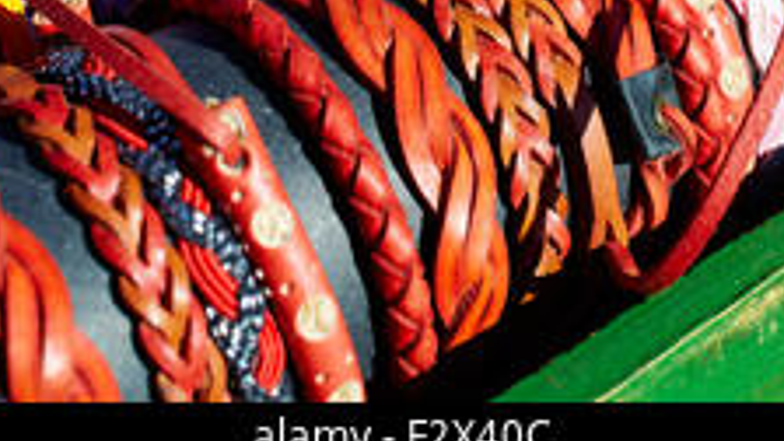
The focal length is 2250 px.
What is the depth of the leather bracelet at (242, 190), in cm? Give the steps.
Edges: (68, 37), (365, 397)
True size ≈ 6.4 cm
Apparent size = √((365 − 68)² + (397 − 37)²) = 467 px
Depth = focal length × true size ÷ apparent size = 2250 × 6.4 ÷ 467 = 30.8 cm
